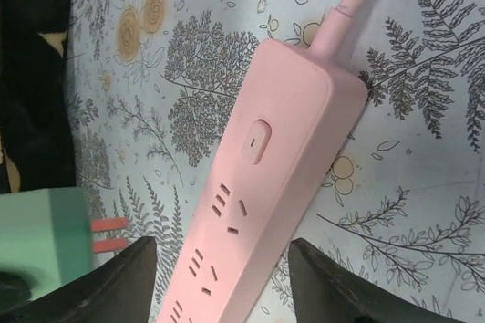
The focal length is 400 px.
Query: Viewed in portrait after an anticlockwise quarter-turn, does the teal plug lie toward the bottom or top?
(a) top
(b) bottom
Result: (b)
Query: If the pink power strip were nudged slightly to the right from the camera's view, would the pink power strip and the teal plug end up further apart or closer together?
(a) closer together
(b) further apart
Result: (b)
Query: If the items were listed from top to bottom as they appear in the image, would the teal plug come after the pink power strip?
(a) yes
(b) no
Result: (a)
